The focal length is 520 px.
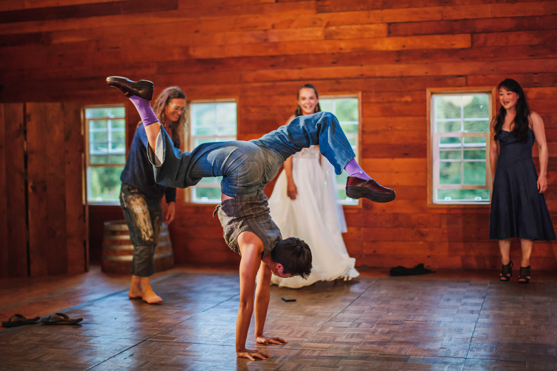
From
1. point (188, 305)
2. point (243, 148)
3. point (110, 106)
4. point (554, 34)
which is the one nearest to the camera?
point (243, 148)

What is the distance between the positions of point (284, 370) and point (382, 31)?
14.1 feet

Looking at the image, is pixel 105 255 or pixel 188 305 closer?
pixel 188 305

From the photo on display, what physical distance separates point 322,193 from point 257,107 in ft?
5.25

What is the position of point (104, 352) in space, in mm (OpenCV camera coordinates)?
(-1026, 985, 3076)

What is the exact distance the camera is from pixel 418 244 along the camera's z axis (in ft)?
19.2

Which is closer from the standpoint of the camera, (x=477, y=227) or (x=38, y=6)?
(x=477, y=227)

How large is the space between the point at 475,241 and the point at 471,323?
238 cm

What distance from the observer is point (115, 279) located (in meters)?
5.46

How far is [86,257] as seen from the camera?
5832mm

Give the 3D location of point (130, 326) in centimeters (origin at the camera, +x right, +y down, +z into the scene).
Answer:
(-103, 98, 365)

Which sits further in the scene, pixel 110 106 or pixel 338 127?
pixel 110 106

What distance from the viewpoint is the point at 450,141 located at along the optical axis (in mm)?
5871

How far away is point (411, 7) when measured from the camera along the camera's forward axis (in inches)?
228

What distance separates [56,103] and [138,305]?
8.84 ft

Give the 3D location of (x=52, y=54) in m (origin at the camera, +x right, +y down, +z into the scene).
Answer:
(-2.96, -1.72, 6.84)

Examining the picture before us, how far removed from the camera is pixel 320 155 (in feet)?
17.0

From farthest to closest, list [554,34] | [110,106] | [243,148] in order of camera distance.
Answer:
[110,106]
[554,34]
[243,148]

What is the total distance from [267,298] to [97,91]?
465cm

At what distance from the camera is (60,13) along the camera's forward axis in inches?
269

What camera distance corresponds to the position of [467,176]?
5.84m

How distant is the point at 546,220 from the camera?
498cm

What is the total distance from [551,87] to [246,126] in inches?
132
